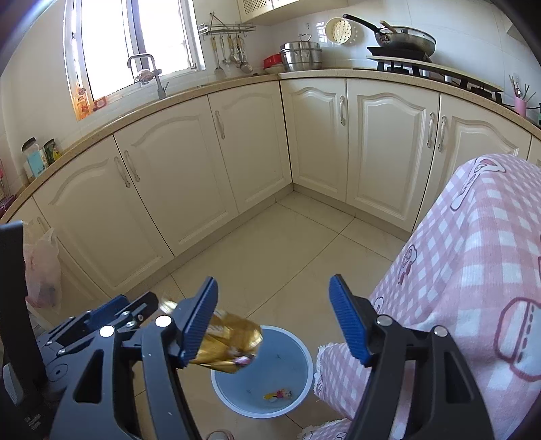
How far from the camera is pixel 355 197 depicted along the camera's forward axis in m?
1.03

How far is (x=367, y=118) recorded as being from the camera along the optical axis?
0.73m

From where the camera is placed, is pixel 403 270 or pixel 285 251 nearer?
pixel 403 270

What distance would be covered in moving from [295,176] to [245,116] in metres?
0.53

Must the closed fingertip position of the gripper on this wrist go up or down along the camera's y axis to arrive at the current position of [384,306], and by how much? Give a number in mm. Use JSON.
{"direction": "down", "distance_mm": 87}

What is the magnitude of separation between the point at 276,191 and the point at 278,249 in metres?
0.42

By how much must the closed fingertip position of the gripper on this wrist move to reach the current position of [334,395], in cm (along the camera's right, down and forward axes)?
(6.9, 15.6, 4.2)

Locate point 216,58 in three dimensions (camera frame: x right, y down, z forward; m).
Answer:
(-0.403, -1.219, 1.102)

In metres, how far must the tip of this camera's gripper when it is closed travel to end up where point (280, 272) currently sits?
0.81

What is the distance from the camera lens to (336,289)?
10.7 centimetres

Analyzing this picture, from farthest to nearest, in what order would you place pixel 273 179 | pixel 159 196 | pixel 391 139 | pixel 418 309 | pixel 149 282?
pixel 273 179
pixel 149 282
pixel 159 196
pixel 391 139
pixel 418 309

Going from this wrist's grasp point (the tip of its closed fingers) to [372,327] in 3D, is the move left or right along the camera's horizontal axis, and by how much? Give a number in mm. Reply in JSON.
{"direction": "right", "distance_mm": 41}

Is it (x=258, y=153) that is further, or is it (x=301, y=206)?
(x=301, y=206)

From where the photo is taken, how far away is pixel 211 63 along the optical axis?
110.0 cm

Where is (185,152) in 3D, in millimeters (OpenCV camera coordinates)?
(-367, -312, 790)

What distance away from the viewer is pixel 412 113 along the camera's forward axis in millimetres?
565

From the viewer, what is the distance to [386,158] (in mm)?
772

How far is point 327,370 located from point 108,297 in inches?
41.08

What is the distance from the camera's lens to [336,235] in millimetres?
1045

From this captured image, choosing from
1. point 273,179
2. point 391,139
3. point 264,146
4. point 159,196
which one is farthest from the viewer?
point 273,179

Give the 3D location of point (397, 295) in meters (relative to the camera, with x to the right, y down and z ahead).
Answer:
(0.163, 0.090, 0.226)

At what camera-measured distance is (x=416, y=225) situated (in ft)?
2.68

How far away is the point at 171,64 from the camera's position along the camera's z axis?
1.04 metres

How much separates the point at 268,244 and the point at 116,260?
2.511 feet

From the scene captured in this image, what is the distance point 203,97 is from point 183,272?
0.84m

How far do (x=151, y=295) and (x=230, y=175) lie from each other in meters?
0.91

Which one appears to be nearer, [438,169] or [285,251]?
[438,169]
